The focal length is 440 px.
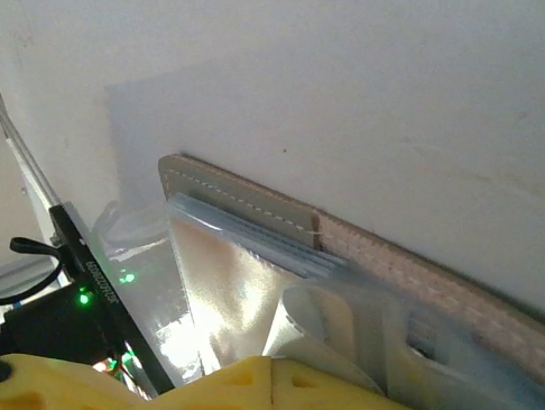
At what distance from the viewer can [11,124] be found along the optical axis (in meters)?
0.443

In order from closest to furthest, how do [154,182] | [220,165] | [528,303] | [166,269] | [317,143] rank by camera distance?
[528,303] < [317,143] < [220,165] < [154,182] < [166,269]

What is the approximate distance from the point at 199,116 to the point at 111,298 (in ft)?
0.768

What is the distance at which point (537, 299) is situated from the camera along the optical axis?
4.9cm

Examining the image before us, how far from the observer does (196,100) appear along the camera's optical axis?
9.9 centimetres

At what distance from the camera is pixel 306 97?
2.72 inches

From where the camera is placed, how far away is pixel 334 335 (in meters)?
0.077

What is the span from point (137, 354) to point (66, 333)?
0.184ft

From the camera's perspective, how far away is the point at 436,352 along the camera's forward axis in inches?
2.45

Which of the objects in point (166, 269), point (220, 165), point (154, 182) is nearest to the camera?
point (220, 165)

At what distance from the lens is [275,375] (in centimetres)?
7.9

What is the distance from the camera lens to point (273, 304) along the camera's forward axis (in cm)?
8.9

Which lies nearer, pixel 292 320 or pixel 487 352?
pixel 487 352

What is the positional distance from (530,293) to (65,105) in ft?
0.694

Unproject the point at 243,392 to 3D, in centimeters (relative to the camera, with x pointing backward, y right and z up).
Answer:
(-7.2, -0.5, -3.1)

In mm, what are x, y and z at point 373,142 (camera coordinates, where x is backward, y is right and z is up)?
(-61, 14, 9)

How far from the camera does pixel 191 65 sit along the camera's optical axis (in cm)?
9.5

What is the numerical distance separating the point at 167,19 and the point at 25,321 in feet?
0.866

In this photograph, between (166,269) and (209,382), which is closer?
(209,382)

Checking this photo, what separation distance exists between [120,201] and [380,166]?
0.502 feet

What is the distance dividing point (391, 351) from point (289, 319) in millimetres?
20

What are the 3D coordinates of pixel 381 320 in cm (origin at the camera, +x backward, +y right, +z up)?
(-6.9, 1.7, -1.8)
